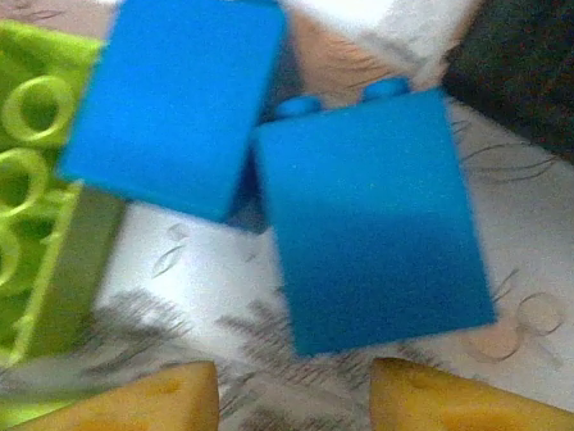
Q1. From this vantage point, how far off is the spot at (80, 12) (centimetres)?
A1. 12.6cm.

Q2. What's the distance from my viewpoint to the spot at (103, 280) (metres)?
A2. 0.116m.

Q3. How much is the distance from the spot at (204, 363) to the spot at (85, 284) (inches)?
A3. 1.5in.

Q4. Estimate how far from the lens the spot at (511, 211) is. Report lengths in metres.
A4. 0.106m.

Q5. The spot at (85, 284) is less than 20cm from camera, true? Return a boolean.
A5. True

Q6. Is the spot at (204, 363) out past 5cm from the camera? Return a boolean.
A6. True

